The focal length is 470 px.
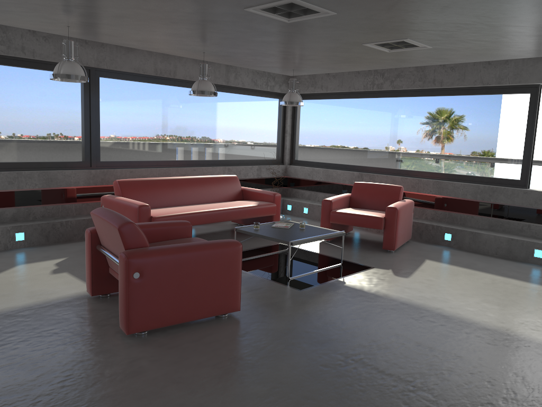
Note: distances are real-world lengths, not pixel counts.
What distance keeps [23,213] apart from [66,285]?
2.22 m

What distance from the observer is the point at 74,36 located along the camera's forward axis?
217 inches

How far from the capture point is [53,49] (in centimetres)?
639

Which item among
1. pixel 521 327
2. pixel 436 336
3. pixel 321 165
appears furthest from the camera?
pixel 321 165

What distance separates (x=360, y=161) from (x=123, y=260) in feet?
20.4

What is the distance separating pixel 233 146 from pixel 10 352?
6279 mm

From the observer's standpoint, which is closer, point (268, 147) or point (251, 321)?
point (251, 321)

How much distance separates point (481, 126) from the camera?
7330 millimetres

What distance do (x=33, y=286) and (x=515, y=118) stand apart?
676 cm

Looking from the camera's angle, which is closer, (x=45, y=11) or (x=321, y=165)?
(x=45, y=11)

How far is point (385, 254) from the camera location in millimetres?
6583

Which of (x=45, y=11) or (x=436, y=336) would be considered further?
(x=45, y=11)

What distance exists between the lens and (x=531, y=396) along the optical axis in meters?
3.02

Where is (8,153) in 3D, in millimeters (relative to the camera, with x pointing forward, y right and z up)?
(6299, -3519, 664)

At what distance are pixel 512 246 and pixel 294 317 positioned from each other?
13.2 feet

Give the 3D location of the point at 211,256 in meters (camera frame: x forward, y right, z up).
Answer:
(3.89, -0.49, -0.44)

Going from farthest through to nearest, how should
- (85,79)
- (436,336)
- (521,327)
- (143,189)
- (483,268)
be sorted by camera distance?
(143,189)
(483,268)
(85,79)
(521,327)
(436,336)

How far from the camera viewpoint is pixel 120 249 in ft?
12.4

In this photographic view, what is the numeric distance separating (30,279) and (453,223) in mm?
6069

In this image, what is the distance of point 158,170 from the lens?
781cm

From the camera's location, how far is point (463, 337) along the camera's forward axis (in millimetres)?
3894

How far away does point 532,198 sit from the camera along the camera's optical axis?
673cm

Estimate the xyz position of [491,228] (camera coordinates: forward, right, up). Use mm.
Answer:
(7152, 3367, -375)
